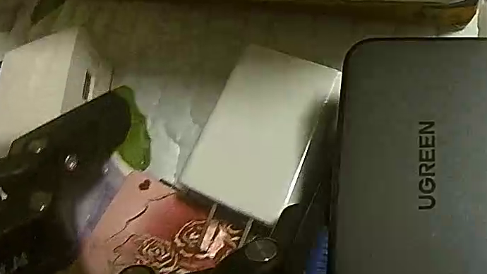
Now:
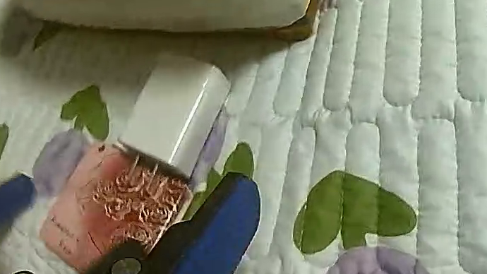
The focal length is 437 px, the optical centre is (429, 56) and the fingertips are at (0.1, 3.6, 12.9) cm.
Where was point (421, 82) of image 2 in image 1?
out of view
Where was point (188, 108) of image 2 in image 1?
[299, 131]
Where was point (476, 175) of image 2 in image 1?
out of view
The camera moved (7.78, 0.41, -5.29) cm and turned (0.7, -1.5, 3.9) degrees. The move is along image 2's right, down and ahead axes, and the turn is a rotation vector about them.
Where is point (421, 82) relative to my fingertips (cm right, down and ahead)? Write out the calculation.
In image 1: out of view, so can't triangulate
Depth by eye ~ 17.1 cm
Right of the camera = (x - centre x) * depth / focal length = (421 - 429) * 17.1 / 437 = -0.3 cm
Down from the camera = (y - centre y) * depth / focal length = (82 - 56) * 17.1 / 437 = 1.0 cm
Offset = (right, down, depth) - fingertips = (-0.3, 1.0, 17.1) - (0.1, 3.6, 12.9) = (-0.4, -2.6, 4.2) cm
Between the fingers? no
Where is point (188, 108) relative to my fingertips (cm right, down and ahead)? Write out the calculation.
In image 1: (299, 131)
Lens distortion: too large to triangulate
Depth by eye ~ 17.3 cm
Right of the camera ~ -10.8 cm
Down from the camera ~ 2.3 cm
Offset = (right, down, depth) - fingertips = (-10.8, 2.3, 17.3) - (0.1, 3.6, 12.9) = (-10.9, -1.3, 4.4) cm
Between the fingers? no
